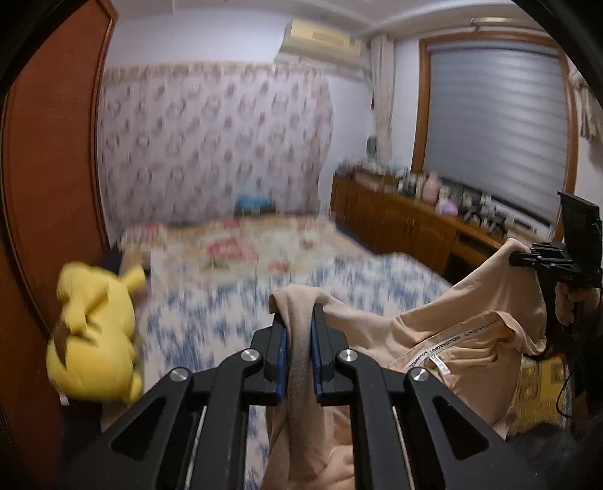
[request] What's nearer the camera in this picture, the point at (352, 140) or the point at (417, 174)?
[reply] point at (417, 174)
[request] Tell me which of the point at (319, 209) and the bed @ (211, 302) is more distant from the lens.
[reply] point at (319, 209)
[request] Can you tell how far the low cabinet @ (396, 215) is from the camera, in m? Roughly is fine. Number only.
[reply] 1.7
